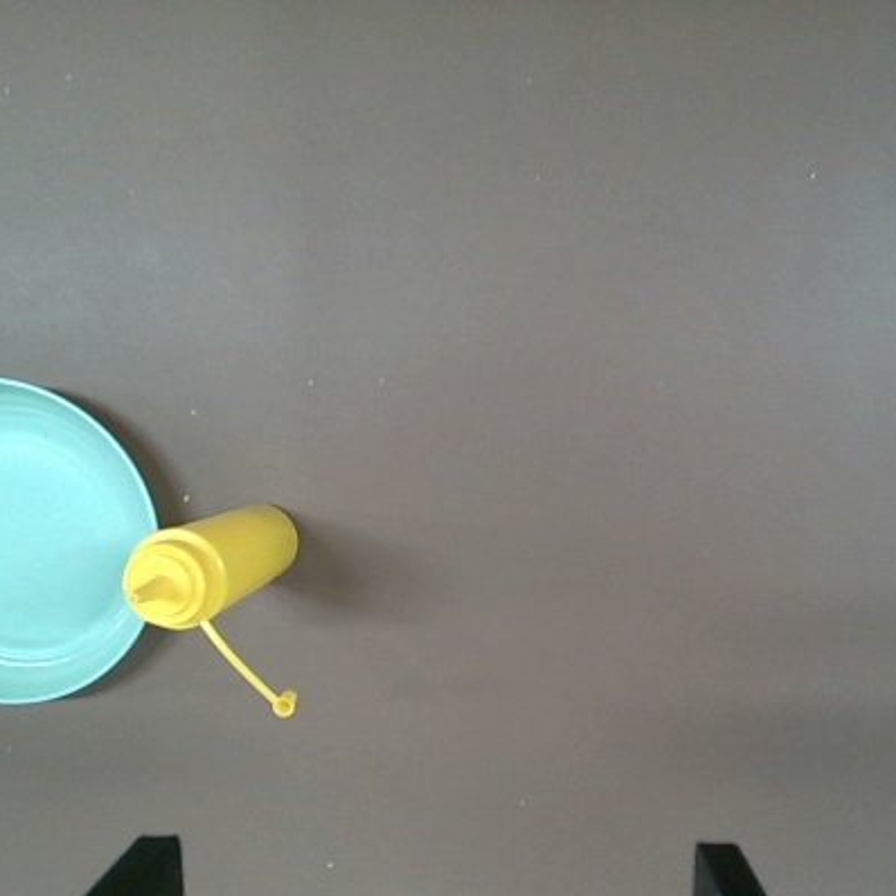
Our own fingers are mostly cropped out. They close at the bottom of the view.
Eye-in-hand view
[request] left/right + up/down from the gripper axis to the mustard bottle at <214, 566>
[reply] 11.9 cm left / 2.2 cm up
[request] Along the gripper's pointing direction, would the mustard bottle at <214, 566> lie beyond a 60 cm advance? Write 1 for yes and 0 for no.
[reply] 0
